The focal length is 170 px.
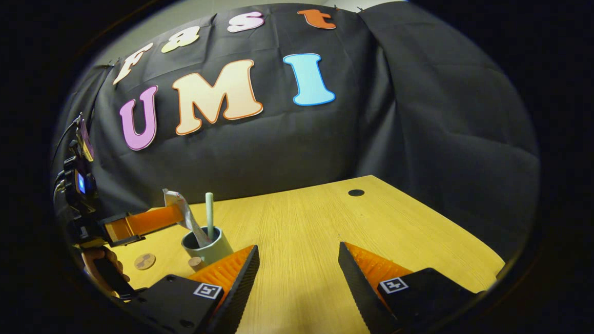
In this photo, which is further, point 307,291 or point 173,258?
point 173,258

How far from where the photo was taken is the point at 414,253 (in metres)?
0.185

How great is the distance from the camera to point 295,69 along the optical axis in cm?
54.7

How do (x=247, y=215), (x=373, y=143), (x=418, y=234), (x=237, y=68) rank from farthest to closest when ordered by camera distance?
(x=373, y=143), (x=237, y=68), (x=247, y=215), (x=418, y=234)

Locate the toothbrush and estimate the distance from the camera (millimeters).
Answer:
(209, 213), 251 millimeters

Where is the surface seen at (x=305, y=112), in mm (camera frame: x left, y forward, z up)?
(-31, 586, 230)

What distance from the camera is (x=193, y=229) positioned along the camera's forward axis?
7.25 inches

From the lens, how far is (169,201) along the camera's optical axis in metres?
0.181

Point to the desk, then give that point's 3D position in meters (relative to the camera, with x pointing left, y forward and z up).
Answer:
(326, 218), at (-0.070, 0.370, -0.140)

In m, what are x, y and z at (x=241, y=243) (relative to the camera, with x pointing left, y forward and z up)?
(0.124, 0.311, -0.190)

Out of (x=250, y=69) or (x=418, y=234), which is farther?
(x=250, y=69)

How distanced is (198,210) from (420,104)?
981 millimetres

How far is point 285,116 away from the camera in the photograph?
1.909ft

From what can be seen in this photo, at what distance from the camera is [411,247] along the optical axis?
202 millimetres

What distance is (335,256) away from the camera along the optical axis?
237mm

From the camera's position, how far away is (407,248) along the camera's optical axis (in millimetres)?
204

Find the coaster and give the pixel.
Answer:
[144, 261]

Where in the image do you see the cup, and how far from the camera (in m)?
(207,248), 0.178 m

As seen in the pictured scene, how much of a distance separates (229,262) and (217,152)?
0.556 meters

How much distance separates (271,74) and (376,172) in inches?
25.01

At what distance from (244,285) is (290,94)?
635 millimetres
